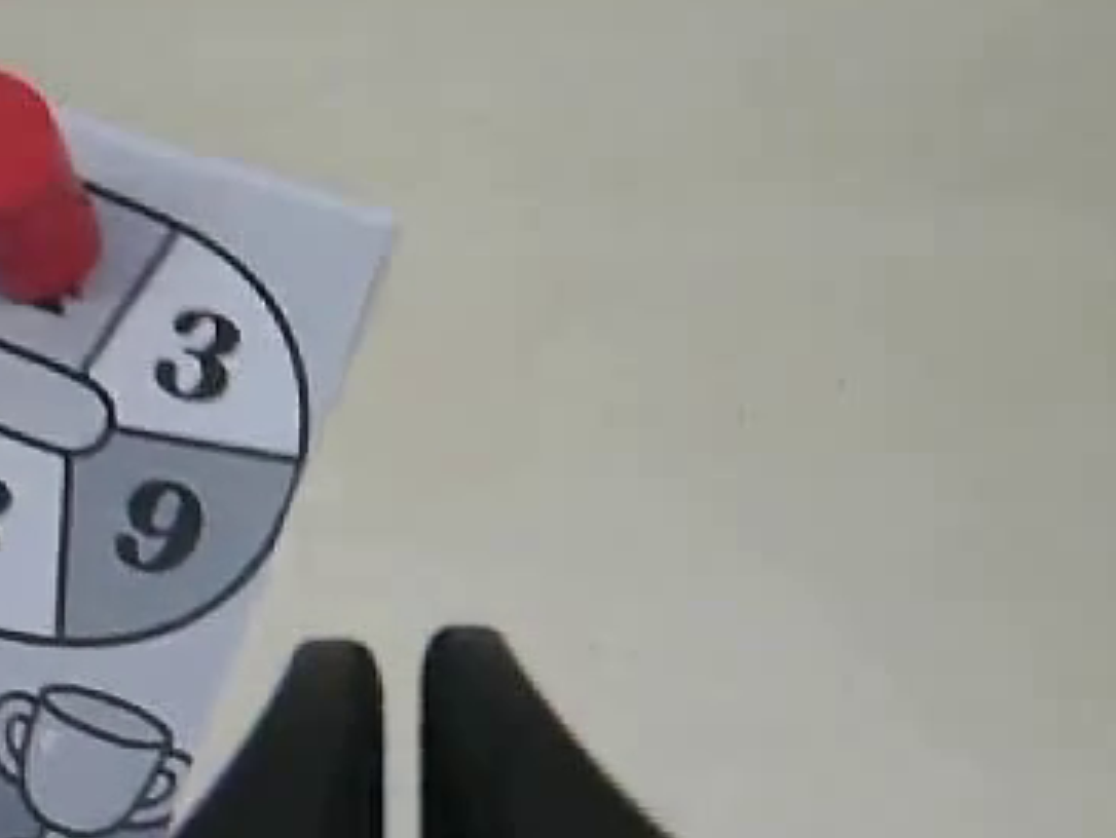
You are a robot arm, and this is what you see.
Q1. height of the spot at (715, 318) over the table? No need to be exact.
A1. 0 cm

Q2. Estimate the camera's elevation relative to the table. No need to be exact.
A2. 36 cm

